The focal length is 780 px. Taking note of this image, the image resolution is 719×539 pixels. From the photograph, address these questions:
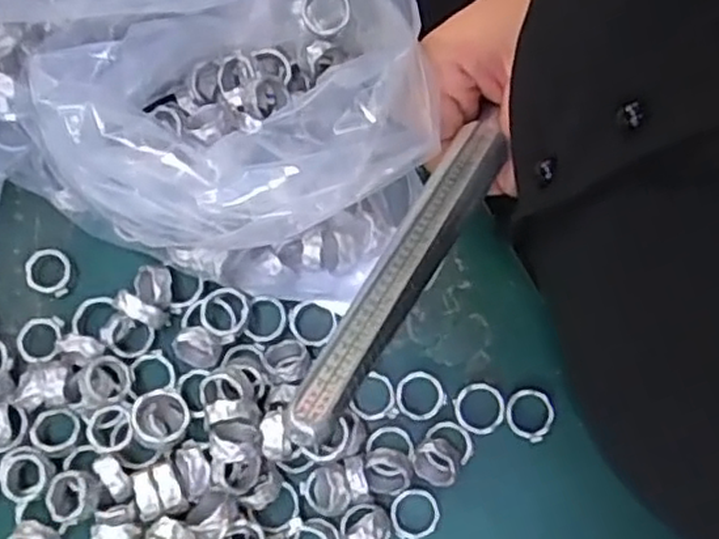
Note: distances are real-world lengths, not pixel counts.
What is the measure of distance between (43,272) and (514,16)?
0.238 metres

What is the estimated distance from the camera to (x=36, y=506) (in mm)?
335

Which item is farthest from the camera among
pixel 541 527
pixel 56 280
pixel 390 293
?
pixel 56 280

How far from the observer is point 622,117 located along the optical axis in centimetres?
23.3

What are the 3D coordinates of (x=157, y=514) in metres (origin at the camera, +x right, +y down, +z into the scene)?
(-0.082, 0.101, 0.324)

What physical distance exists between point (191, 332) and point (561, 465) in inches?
6.63

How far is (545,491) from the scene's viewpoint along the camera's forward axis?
1.082 ft

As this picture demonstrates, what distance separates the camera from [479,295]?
351 mm

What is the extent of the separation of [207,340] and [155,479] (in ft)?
0.197

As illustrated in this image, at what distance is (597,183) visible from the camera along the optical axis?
9.54 inches

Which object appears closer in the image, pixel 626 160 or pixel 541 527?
pixel 626 160

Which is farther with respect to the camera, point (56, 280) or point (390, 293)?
point (56, 280)

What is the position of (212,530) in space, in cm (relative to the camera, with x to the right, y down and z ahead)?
(-5.9, 10.5, 31.7)

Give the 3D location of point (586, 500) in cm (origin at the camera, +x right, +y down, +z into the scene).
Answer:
(9.6, 9.8, 32.5)

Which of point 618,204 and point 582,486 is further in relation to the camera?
point 582,486

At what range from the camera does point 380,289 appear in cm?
22.3

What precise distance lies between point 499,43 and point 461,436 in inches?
6.62

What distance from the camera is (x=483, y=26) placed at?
0.335m

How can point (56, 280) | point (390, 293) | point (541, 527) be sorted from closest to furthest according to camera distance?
point (390, 293) → point (541, 527) → point (56, 280)

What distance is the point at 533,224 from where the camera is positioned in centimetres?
27.3

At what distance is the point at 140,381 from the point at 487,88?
19.9 cm

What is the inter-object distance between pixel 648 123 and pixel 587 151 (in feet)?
0.089

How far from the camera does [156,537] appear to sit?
1.022 feet
